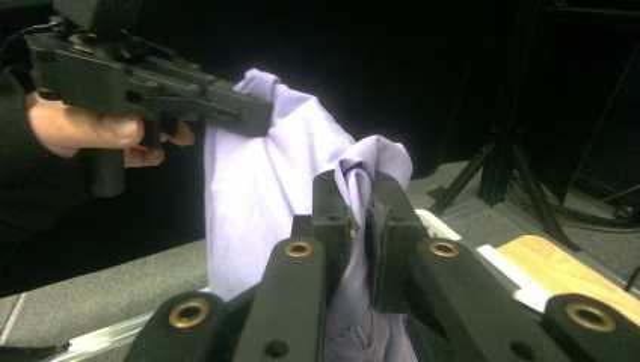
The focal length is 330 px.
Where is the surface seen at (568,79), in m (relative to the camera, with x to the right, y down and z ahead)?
(0.812, -0.330, 1.062)

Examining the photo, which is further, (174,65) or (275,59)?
(275,59)

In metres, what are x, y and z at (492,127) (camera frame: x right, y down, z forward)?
(0.692, -0.211, 1.303)

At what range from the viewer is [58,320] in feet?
3.895

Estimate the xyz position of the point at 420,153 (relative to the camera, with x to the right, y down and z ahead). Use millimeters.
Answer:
(410, -110, 1332)

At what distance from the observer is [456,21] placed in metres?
1.078

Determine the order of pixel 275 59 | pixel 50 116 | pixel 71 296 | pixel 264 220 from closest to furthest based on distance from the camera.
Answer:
pixel 264 220
pixel 50 116
pixel 275 59
pixel 71 296

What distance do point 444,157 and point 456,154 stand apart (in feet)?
0.195

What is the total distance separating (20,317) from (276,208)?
64.31 inches

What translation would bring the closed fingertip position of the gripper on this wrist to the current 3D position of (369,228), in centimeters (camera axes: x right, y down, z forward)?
(0.4, 0.6, -2.6)

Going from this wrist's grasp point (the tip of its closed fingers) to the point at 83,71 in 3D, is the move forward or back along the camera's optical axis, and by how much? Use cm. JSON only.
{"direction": "forward", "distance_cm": 5.8}

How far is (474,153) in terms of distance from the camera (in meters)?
1.430

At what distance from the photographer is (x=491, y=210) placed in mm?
1426

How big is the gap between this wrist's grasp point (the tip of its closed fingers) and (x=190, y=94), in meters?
0.125

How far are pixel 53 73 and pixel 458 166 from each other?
1540 millimetres

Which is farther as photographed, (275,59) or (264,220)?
(275,59)

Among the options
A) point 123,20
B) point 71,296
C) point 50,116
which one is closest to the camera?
point 50,116

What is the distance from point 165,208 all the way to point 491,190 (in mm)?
1311

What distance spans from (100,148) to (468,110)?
1326 millimetres

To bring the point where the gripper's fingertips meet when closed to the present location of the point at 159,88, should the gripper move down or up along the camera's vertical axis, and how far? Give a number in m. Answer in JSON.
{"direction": "up", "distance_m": 0.058}

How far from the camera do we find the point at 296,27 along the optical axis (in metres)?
0.914

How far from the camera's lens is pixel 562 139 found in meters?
1.152

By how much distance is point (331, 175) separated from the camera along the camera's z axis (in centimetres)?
9.9

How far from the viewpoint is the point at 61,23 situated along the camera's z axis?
0.178m

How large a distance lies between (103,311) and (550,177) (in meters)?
1.754

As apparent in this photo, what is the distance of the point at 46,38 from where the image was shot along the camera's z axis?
0.176 metres

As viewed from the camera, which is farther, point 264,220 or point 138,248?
point 138,248
